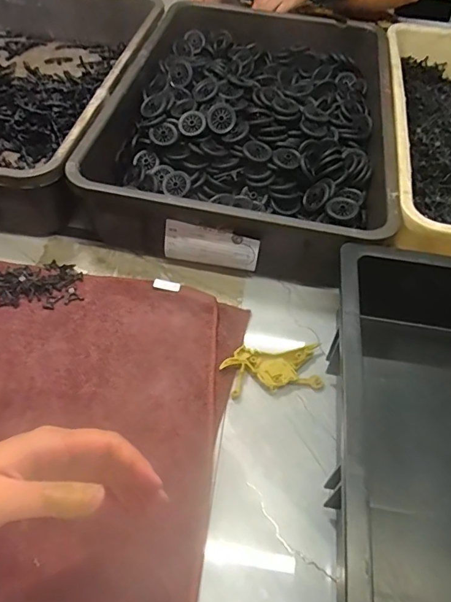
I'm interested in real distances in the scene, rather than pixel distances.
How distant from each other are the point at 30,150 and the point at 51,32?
339 millimetres

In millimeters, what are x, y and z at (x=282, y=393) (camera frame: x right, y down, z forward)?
(56, 91, 448)

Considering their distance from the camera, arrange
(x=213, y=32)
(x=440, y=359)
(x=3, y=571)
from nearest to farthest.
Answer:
1. (x=3, y=571)
2. (x=440, y=359)
3. (x=213, y=32)

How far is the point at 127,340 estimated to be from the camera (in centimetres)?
46.9

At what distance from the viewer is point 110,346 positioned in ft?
1.518

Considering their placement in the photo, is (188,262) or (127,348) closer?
(127,348)

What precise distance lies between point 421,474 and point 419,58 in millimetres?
685

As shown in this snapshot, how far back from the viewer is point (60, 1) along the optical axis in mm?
799

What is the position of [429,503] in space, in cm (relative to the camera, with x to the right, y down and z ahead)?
(18.3, 18.2, 41.1)

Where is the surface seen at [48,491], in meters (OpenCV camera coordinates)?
(-0.093, 0.100, 0.237)

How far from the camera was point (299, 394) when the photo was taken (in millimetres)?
449

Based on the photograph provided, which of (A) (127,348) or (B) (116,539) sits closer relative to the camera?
(B) (116,539)

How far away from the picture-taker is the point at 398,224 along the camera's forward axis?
46.8 centimetres

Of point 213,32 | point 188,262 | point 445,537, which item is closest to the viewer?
point 445,537

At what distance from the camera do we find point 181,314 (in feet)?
1.615

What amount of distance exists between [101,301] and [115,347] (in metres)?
0.060

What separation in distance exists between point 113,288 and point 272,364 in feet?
0.640

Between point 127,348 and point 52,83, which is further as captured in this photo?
point 52,83

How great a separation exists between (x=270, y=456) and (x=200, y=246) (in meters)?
0.234

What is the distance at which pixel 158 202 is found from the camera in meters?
0.469

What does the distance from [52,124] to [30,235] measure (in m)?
0.177

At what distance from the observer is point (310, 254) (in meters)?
0.512

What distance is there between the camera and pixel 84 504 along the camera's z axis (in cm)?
23.8
